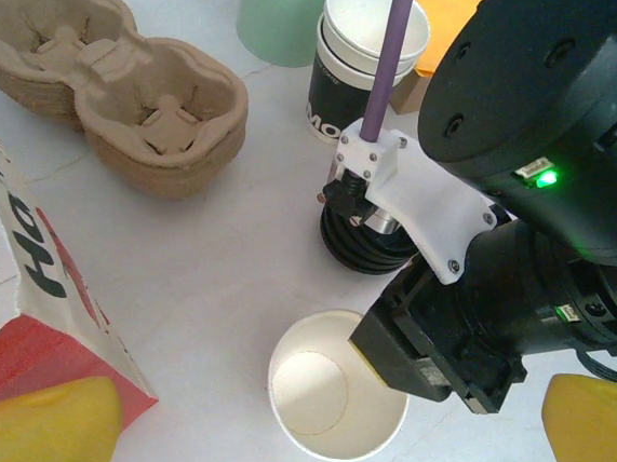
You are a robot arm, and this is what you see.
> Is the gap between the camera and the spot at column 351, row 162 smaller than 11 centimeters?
no
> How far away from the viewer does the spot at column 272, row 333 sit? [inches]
It's 13.5 inches away.
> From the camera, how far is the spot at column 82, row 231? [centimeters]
It's 34.6 centimeters away.
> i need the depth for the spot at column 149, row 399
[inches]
The camera is 10.8 inches from the spot at column 149, row 399.
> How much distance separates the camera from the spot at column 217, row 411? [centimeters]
I'd estimate 31.1 centimeters.
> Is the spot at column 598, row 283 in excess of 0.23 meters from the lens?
no
